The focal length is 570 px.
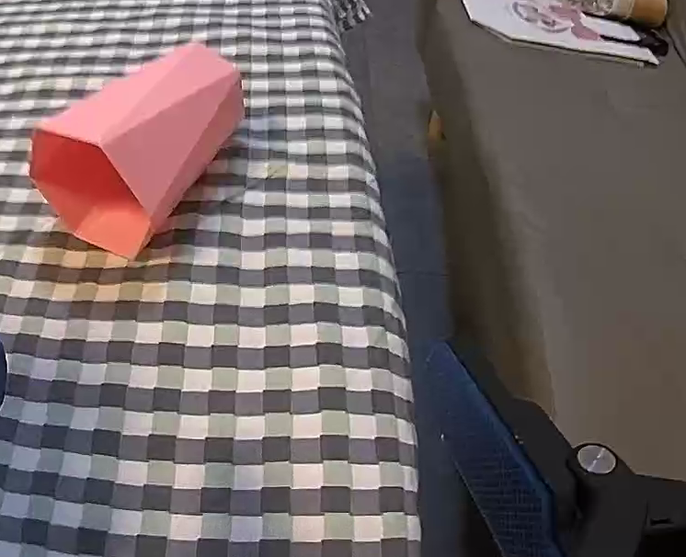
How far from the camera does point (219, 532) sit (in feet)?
0.58

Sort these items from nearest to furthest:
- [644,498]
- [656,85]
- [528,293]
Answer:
[644,498]
[528,293]
[656,85]

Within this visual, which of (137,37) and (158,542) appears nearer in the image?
(158,542)

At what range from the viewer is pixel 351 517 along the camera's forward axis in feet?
0.60

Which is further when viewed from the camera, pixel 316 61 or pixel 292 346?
pixel 316 61

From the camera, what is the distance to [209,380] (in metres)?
0.21

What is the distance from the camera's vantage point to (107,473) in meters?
0.18

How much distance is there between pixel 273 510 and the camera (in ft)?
0.60

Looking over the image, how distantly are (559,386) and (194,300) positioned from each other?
0.36m

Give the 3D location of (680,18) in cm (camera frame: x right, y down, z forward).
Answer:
(66.3, -43.1, 84.5)

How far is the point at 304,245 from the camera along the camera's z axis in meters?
0.25

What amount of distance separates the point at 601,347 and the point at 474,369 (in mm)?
455

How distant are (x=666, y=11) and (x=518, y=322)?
775mm

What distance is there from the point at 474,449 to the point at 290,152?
0.22m

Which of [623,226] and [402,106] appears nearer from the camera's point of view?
[623,226]

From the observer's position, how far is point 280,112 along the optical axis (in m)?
0.31

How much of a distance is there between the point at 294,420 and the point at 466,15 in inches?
32.21

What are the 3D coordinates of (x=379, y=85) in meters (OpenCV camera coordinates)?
(0.090, -0.423, 1.211)

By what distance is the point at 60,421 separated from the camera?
188 mm

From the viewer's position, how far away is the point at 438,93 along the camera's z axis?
2.919 feet

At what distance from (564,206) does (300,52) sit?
0.38 meters

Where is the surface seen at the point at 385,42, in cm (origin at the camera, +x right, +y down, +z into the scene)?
(12.3, -57.5, 132.4)

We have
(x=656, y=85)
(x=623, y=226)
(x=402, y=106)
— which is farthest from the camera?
(x=402, y=106)
